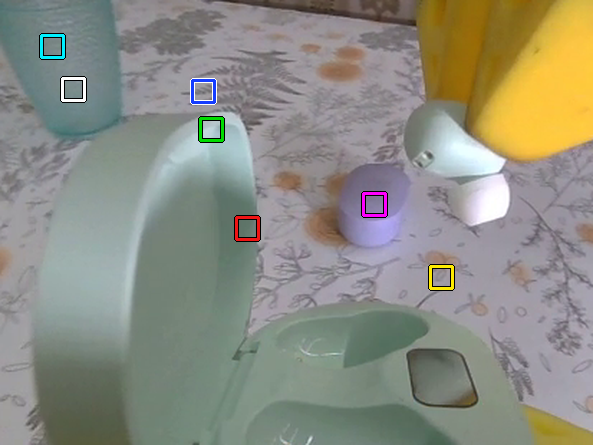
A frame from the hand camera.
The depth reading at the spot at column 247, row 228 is 0.097 m.
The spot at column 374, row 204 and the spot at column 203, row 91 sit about 0.229 m from each other.
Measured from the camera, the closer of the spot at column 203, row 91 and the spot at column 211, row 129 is the spot at column 211, row 129.
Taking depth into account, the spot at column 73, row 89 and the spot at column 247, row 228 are 0.347 m apart.
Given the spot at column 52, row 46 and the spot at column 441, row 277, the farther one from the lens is the spot at column 52, row 46.
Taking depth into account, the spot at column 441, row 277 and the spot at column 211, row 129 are 0.257 m apart.
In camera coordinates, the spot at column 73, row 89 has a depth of 0.400 m.
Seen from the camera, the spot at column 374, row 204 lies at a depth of 0.323 m.
